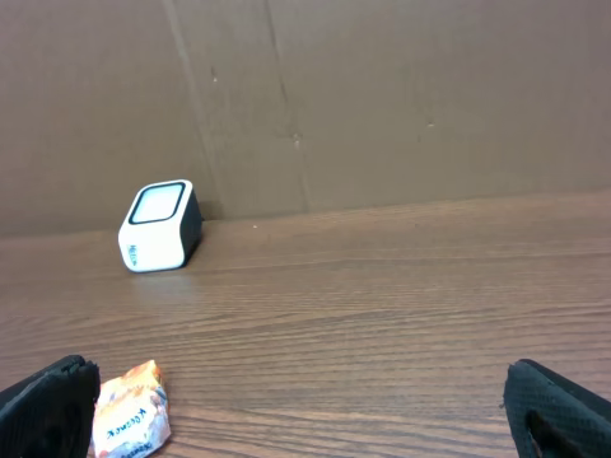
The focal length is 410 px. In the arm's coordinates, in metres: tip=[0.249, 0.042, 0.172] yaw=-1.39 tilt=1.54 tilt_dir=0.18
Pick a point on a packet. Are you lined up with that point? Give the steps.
Packet: at (130, 424)
Spot straight below the gripper: below the image
Gap right in the image: about -0.159 m
Gap up in the image: about 0.132 m
Image right, in the arm's axes = (cos(yaw), sin(yaw)) = (cos(-1.39), sin(-1.39)) = (0.180, -0.984)
Image up, in the arm's axes = (-sin(yaw), cos(yaw)) = (0.984, 0.180)
Move = gap right * image right + gap up * image up = -0.159 * (0.180, -0.984) + 0.132 * (0.984, 0.180) = (0.101, 0.180) m
Goal = tip + move = (0.249, 0.042) + (0.101, 0.180) = (0.350, 0.222) m
Length of the move = sqrt(0.101^2 + 0.180^2) = 0.206 m
Lined up (within 0.02 m)? 0.206 >= 0.02, so no
